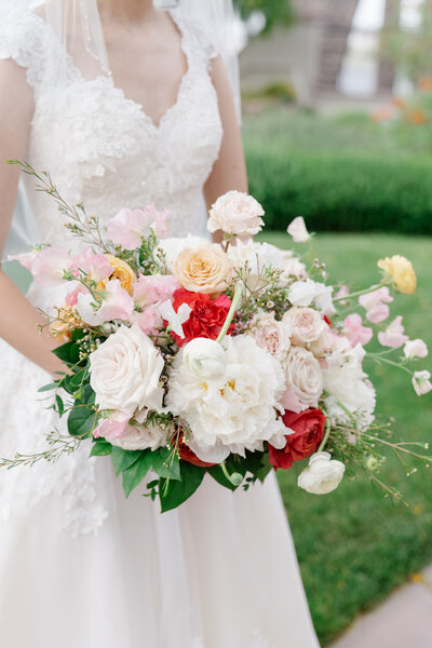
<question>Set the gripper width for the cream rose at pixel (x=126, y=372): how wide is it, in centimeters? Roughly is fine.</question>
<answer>The cream rose at pixel (x=126, y=372) has a width of 10 centimeters.</answer>
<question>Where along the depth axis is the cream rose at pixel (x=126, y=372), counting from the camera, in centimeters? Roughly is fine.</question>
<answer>In camera coordinates, the cream rose at pixel (x=126, y=372) has a depth of 109 centimeters.</answer>
